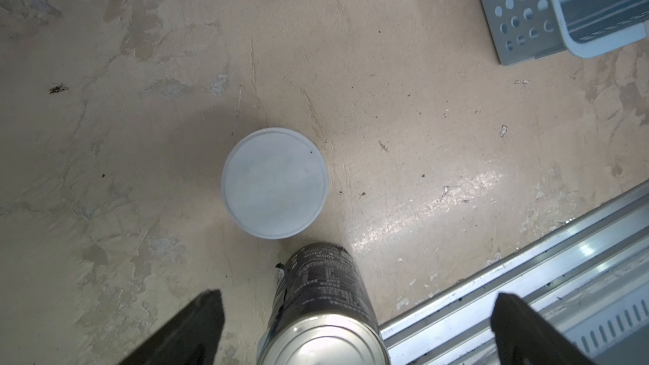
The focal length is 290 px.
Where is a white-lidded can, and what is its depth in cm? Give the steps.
Pixel: (275, 182)
Edges: (257, 130), (293, 235)
Size in pixels = √((293 - 257)² + (235 - 130)²) = 111 px
True size ≈ 6.5 cm
Depth = focal length · true size / size in pixels = 290 · 6.5 / 111 = 17.0 cm
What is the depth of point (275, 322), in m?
0.164
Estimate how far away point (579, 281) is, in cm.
29.2
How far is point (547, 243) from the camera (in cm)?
28.8
